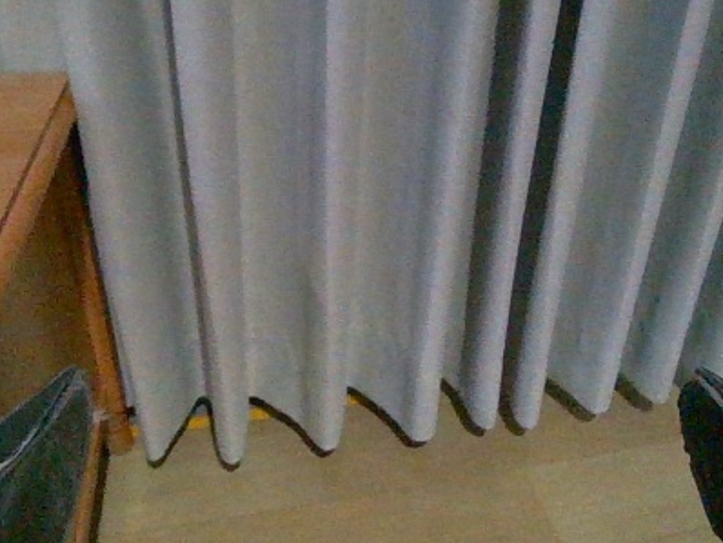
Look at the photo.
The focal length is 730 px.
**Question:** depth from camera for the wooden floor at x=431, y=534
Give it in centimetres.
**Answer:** Approximately 85.8 cm.

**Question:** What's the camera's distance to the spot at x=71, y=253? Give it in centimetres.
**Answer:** Approximately 69.3 cm.

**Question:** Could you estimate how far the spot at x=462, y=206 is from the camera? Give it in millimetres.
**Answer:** Approximately 777 mm.

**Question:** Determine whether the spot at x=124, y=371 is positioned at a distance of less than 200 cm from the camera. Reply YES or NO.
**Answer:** YES.

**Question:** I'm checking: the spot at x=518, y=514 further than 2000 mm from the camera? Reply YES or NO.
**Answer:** NO.

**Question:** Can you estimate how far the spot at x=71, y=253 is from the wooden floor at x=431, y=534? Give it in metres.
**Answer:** Approximately 0.513 m.

